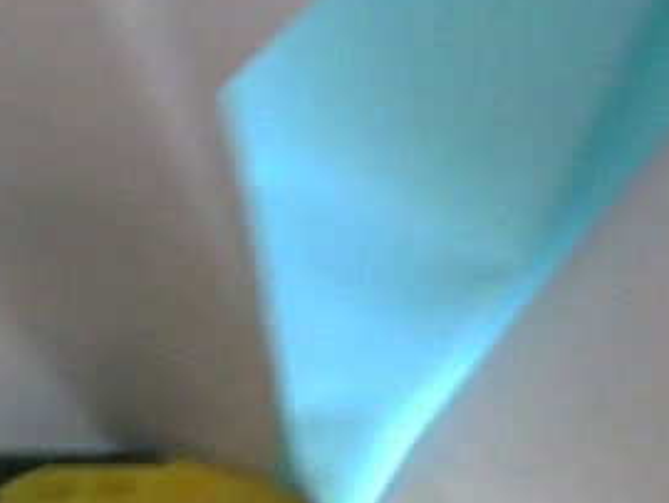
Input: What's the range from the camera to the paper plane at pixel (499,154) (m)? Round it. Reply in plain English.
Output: In camera coordinates, the paper plane at pixel (499,154) has a depth of 0.16 metres.
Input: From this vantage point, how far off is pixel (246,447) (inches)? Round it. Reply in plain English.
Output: In camera coordinates, pixel (246,447) has a depth of 8 inches.
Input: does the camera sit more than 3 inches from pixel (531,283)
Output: Yes
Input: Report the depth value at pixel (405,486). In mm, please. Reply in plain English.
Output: Looking through the camera, pixel (405,486) is about 185 millimetres away.
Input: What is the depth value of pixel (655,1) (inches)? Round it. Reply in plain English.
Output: The camera is separated from pixel (655,1) by 6 inches.
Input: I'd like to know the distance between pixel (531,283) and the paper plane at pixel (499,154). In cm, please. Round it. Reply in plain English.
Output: Pixel (531,283) and the paper plane at pixel (499,154) are 2 centimetres apart.
